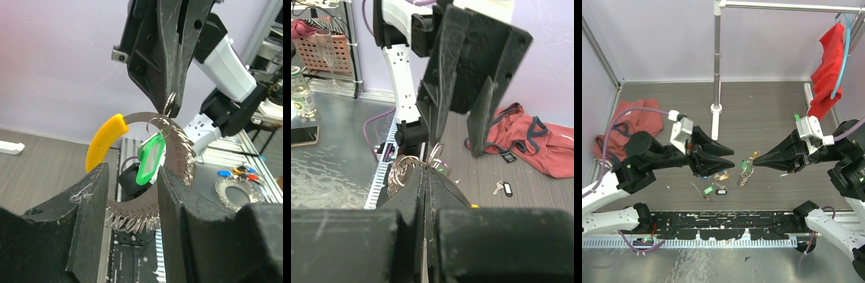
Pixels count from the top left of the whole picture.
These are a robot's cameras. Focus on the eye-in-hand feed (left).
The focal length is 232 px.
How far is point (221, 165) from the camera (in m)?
0.866
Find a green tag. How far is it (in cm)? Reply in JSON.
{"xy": [150, 158], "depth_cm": 17.2}
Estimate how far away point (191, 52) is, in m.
0.183
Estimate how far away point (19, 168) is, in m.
0.650
